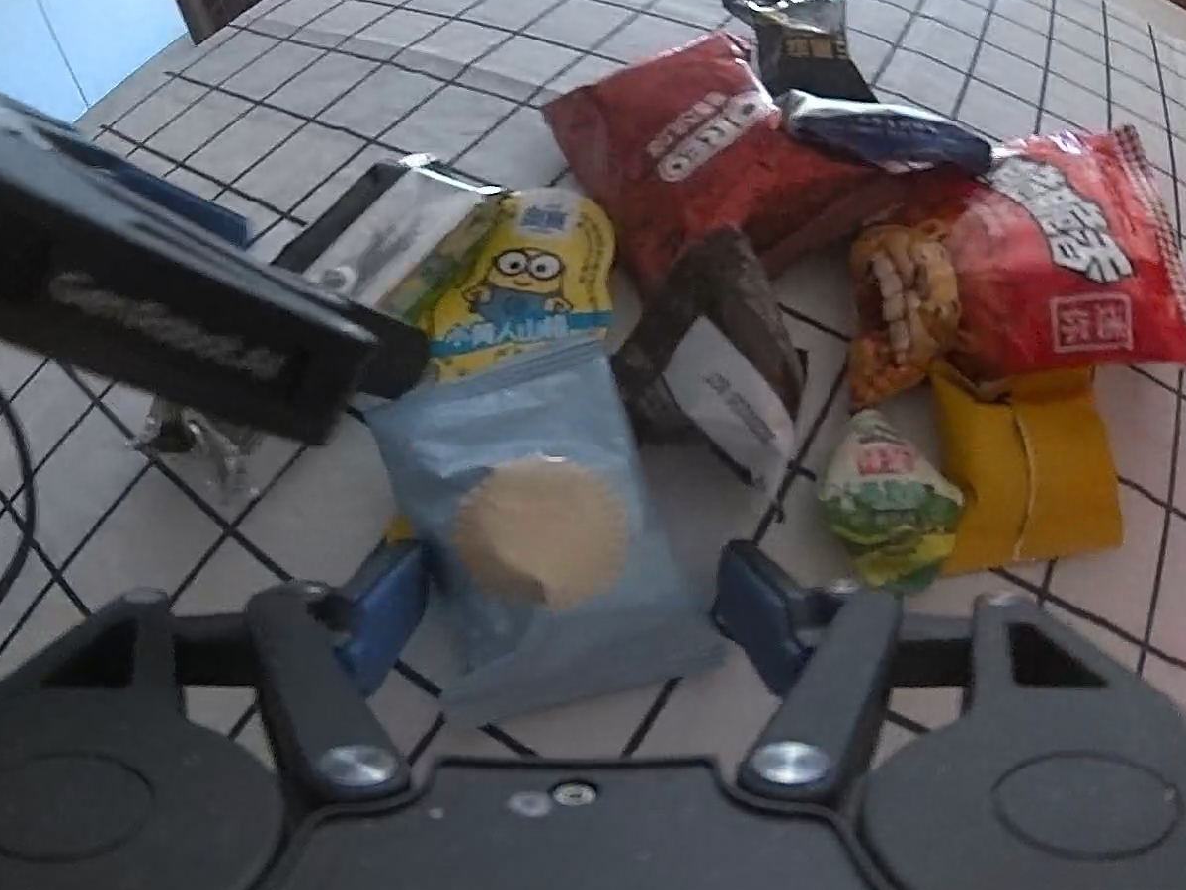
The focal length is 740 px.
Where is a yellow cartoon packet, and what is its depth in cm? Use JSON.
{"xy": [535, 285], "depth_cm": 21.2}
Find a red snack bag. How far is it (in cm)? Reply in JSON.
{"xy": [678, 143], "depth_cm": 20.6}
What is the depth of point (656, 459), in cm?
19.0
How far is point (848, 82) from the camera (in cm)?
25.5
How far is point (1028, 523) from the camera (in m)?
0.16
